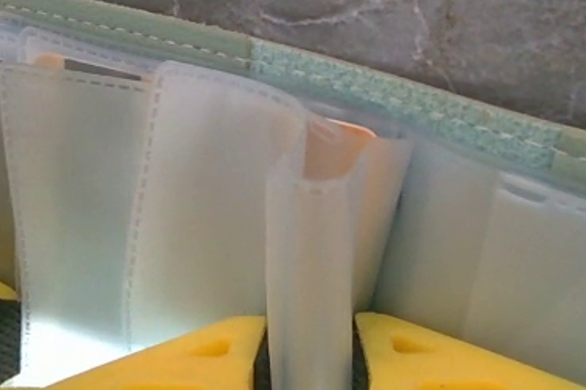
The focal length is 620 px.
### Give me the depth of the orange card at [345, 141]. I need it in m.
0.082

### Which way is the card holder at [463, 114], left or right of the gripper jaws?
right

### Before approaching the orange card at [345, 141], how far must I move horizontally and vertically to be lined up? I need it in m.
0.004 right and 0.033 up

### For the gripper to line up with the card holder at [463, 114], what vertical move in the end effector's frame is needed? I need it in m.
0.037 up

